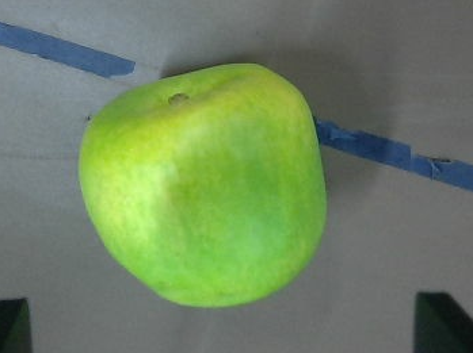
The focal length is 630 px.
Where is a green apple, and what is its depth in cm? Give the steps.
Pixel: (203, 188)
Opposite edges: (89, 212), (321, 166)
Size in the image = √((321 − 89)² + (212 − 166)²) = 237 px
Actual size ≈ 7.5 cm
Distance from the camera = focal length × actual size / size in the image = 630 × 7.5 / 237 = 19.9 cm
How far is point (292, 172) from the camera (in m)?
0.189
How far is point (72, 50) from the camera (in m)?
0.254
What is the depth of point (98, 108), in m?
0.258
